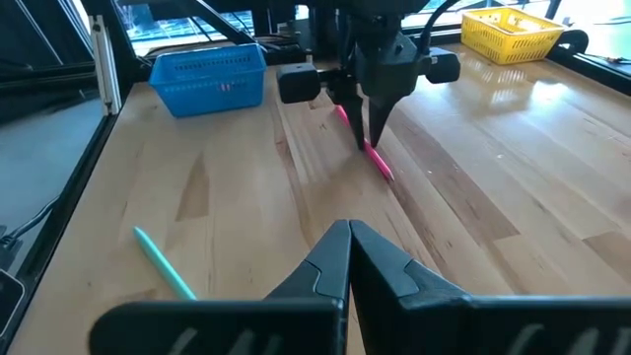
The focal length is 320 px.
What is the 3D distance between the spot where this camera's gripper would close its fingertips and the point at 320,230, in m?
0.182

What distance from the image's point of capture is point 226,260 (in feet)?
0.876

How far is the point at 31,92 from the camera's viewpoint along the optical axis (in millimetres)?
511

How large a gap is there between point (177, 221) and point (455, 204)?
0.267m

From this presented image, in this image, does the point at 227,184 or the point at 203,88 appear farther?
the point at 203,88

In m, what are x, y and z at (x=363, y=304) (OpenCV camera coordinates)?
(0.011, 0.033, 0.084)

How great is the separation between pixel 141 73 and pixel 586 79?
72.7 centimetres

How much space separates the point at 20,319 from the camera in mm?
232

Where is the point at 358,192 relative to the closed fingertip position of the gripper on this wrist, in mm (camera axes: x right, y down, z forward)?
(27, -3, 215)

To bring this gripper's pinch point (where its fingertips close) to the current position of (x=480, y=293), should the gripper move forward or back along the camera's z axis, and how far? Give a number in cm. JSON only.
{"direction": "forward", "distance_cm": 12.9}

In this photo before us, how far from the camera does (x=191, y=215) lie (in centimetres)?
30.7

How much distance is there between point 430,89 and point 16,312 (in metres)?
0.523

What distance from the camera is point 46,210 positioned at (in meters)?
0.308

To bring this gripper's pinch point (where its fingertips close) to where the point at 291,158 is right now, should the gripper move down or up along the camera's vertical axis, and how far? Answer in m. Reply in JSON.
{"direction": "up", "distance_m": 0.041}

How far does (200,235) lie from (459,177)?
0.869ft

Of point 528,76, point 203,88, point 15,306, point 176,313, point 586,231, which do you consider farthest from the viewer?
point 528,76

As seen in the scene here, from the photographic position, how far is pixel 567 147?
37.1 centimetres

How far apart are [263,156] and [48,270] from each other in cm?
22.0

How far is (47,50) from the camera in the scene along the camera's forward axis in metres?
2.171

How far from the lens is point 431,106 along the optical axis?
454mm

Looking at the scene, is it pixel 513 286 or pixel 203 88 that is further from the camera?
pixel 203 88

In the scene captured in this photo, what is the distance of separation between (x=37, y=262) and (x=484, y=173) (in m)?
0.427

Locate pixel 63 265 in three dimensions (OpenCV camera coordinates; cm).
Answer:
(-21.8, 7.4, 26.7)

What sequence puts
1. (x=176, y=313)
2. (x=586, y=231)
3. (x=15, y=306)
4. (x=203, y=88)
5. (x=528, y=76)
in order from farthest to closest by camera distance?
(x=528, y=76), (x=203, y=88), (x=586, y=231), (x=15, y=306), (x=176, y=313)

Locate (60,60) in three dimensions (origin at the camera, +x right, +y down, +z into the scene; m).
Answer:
(-1.870, -0.836, 2.261)

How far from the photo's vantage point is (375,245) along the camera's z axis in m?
0.084

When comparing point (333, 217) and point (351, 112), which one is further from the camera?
point (351, 112)
